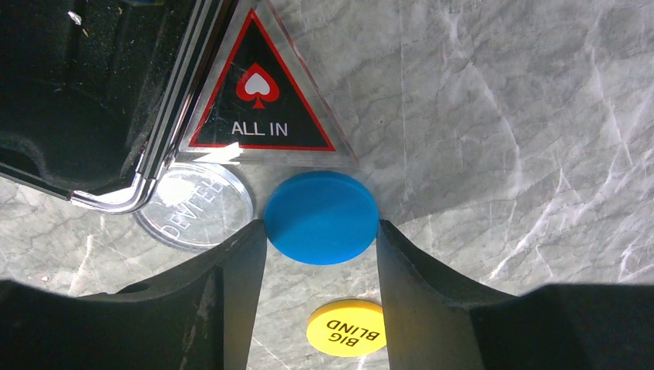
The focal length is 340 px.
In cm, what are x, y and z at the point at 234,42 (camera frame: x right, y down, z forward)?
(-3.1, -4.5, 10.5)

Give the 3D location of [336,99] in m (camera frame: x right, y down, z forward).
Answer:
(0.001, -0.030, 0.119)

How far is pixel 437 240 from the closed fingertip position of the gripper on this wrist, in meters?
0.057

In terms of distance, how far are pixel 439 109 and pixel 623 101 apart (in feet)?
0.222

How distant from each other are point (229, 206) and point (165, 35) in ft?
0.263

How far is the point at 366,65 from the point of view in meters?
0.113

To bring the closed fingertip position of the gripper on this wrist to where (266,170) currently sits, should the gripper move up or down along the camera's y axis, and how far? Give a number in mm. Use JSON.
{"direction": "up", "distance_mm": 24}

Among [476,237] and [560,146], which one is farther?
[476,237]

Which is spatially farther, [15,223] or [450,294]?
[15,223]

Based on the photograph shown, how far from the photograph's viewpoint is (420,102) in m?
0.120

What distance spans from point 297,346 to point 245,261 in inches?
4.94

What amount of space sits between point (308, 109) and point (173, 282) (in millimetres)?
71

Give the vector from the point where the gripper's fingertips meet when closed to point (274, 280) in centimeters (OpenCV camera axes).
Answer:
(-2.5, 3.2, 2.5)

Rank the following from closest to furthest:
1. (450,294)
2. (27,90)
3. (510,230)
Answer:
(450,294)
(27,90)
(510,230)

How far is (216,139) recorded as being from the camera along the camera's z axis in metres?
0.125

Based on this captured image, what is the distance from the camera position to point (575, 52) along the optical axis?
0.364 ft

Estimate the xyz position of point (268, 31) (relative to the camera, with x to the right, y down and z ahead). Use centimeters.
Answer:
(-2.0, -4.7, 10.4)

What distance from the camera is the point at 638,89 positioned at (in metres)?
0.119

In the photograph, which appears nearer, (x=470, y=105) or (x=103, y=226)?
(x=470, y=105)

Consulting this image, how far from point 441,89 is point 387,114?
0.81 inches

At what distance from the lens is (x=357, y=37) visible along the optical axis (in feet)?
0.352

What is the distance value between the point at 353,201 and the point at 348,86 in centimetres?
4.7

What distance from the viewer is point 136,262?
0.165m

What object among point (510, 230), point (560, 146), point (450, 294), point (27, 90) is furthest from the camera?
point (510, 230)

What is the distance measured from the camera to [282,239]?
14.8 centimetres

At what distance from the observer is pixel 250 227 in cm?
12.8

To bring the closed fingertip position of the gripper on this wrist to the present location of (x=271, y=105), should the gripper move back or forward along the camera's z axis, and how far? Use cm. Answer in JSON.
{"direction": "back", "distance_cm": 3.2}
